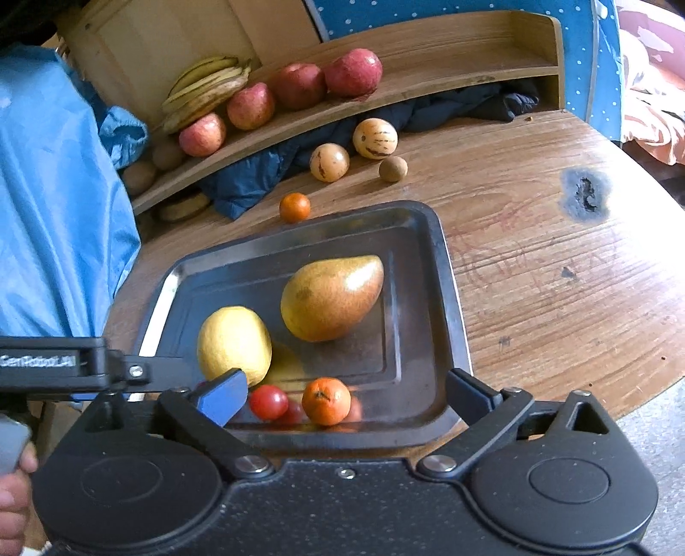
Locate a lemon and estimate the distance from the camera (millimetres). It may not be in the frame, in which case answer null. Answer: column 233, row 344, 198mm
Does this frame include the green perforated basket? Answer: No
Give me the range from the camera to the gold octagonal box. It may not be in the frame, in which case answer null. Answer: null
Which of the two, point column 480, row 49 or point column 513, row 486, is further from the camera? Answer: Point column 480, row 49
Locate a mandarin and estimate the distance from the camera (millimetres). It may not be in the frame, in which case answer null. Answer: column 326, row 401, 176mm
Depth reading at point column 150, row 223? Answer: 452mm
